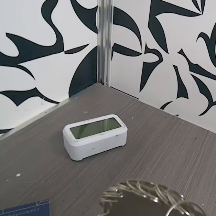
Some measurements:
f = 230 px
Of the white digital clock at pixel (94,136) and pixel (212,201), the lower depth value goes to pixel (212,201).
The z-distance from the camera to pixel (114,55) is 33.3 inches.
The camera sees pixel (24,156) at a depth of 22.5 inches.
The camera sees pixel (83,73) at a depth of 32.3 inches.
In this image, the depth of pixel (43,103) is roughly 28.7 inches.
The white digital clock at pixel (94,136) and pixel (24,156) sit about 5.9 inches from each other.
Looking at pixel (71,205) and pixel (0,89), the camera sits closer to pixel (71,205).
